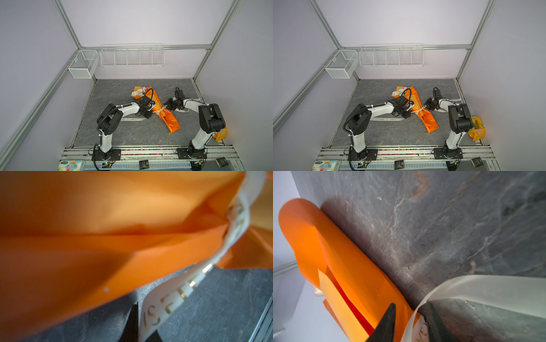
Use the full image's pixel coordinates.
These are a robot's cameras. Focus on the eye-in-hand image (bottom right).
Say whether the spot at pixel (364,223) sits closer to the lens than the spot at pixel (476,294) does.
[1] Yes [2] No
2
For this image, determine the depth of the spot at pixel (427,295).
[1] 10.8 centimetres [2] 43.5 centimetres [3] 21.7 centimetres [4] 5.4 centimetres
1
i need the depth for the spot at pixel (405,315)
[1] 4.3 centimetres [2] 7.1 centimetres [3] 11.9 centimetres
3
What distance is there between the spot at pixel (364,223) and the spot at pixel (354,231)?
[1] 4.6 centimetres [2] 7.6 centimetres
1
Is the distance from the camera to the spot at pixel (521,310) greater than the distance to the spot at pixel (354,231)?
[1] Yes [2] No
2
